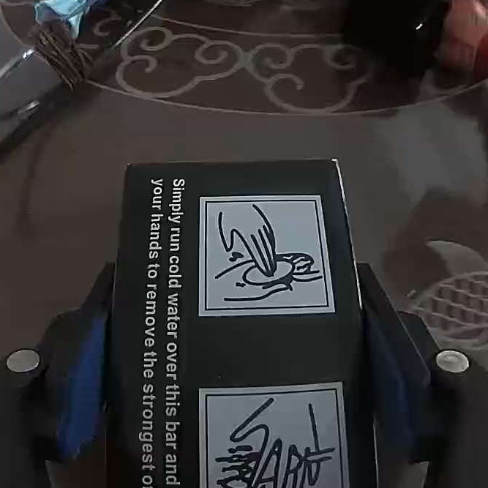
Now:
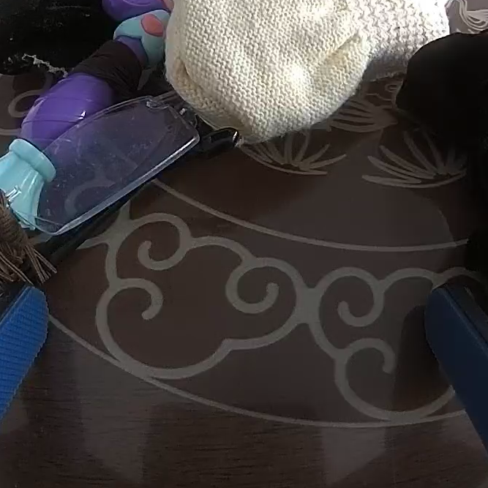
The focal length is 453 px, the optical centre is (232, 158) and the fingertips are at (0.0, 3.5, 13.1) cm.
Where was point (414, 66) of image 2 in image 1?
out of view
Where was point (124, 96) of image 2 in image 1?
out of view
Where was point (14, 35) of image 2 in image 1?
out of view
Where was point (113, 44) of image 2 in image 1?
out of view
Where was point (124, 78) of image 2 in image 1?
out of view
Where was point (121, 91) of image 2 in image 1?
out of view
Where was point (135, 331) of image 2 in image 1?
[140, 78]
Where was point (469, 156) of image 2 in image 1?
out of view
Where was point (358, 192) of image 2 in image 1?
[275, 12]
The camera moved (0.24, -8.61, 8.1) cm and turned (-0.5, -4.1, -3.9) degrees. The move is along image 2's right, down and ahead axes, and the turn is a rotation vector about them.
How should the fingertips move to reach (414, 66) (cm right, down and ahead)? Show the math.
In image 1: out of view, so can't triangulate
Estimated depth ≈ 13.9 cm
Right of the camera ≈ 6.0 cm
Down from the camera ≈ -3.0 cm
From the fingertips = (right, down, depth) - fingertips = (6.0, -3.0, 13.9) - (0.0, 3.5, 13.1) = (6.0, -6.5, 0.8) cm
Would closing now pinch that exact spot? no
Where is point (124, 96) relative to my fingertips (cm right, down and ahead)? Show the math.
In image 1: out of view, so can't triangulate
Estimated depth ≈ 14.1 cm
Right of the camera = (x - centre x) × depth / focal length = (124 - 232) × 14.1 / 453 = -3.4 cm
Down from the camera = (y - centre y) × depth / focal length = (96 - 158) × 14.1 / 453 = -1.9 cm
From the fingertips = (right, down, depth) - fingertips = (-3.4, -1.9, 14.1) - (0.0, 3.5, 13.1) = (-3.4, -5.4, 1.0) cm
Would closing now pinch that exact spot? no
